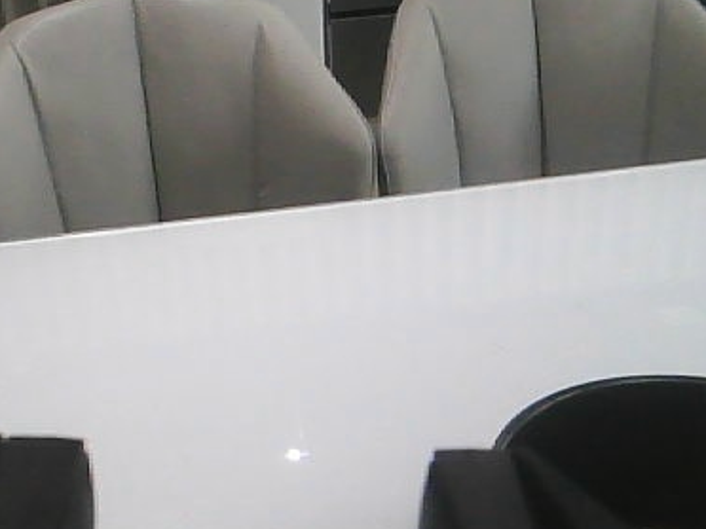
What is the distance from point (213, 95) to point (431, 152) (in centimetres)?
27.1

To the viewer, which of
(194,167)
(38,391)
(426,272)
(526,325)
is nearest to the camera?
(38,391)

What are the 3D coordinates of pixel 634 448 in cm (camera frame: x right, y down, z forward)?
(12.7, 8.4, 44.0)

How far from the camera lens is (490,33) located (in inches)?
47.19

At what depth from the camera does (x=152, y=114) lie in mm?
1120

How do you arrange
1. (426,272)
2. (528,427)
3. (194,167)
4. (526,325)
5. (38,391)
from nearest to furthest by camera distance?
(528,427) → (38,391) → (526,325) → (426,272) → (194,167)

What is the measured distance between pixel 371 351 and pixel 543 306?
14.0 centimetres

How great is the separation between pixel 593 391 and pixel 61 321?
1.353 ft

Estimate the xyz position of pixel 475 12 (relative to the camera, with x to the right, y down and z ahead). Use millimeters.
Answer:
(150, -313, 1191)

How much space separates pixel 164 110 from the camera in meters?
1.118

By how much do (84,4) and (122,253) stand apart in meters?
0.434

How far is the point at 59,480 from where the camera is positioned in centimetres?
9.6

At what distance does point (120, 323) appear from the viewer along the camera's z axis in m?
0.679

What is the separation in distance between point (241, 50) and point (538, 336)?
0.603 meters

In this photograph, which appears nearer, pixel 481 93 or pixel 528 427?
pixel 528 427

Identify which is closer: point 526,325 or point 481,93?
point 526,325

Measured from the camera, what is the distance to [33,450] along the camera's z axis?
10.1cm

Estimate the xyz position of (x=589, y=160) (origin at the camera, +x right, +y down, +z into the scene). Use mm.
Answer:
(300, -133, 1240)

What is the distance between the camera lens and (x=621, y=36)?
1.209m

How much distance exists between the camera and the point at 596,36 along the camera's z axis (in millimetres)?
1213

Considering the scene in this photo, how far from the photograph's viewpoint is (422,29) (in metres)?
1.157

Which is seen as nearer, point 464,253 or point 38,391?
point 38,391

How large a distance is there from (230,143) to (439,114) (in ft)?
0.842
